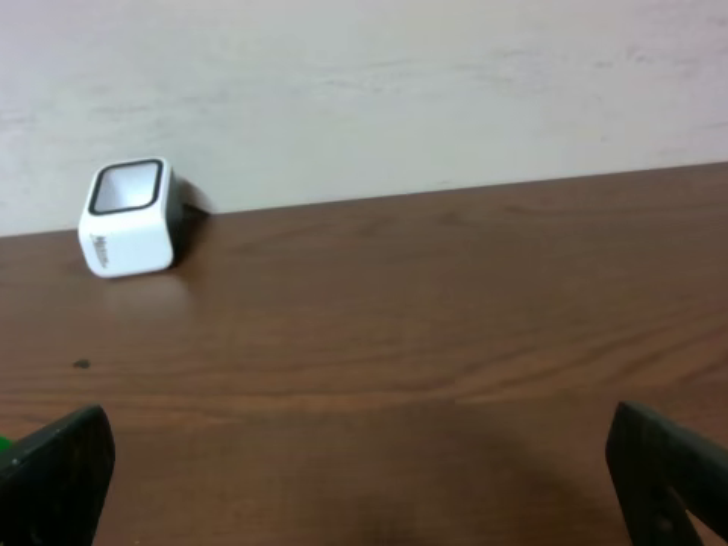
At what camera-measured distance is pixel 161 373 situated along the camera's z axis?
0.372m

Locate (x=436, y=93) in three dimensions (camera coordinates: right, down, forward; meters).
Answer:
(0.079, -0.197, 0.539)

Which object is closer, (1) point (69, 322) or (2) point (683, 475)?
(2) point (683, 475)

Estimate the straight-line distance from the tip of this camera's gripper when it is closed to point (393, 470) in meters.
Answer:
0.202

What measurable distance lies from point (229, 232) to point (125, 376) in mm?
238

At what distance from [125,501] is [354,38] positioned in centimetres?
45.7

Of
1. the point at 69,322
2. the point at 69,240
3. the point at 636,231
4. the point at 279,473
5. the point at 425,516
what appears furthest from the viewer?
the point at 69,240

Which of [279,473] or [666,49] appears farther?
[666,49]

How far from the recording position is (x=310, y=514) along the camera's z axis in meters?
0.262

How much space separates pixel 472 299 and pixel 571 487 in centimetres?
17.8

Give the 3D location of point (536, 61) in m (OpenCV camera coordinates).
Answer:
(0.183, -0.225, 0.523)

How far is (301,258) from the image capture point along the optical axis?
50.1cm

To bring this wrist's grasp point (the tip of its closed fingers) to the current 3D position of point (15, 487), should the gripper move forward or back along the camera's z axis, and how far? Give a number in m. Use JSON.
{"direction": "back", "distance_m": 0.027}

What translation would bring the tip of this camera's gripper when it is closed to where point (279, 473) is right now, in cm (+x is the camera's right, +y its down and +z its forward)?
(-4.7, 8.3, 19.1)

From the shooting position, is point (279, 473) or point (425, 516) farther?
point (279, 473)

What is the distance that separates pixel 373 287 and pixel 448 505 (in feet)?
0.714

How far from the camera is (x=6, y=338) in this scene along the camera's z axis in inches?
16.96

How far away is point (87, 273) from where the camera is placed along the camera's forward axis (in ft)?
1.715

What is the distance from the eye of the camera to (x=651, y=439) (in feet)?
0.275

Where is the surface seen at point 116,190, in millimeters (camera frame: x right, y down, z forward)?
(-261, -87, 510)

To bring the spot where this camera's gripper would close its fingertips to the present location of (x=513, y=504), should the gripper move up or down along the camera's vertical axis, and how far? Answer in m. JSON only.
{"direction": "down", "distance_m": 0.086}

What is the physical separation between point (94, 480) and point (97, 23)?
1.812ft

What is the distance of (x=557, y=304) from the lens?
397 mm

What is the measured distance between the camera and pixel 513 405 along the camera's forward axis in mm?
313

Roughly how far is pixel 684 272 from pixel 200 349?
40.7cm

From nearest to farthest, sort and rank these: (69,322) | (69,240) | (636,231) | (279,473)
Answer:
(279,473) → (69,322) → (636,231) → (69,240)

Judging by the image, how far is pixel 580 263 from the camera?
17.48 inches
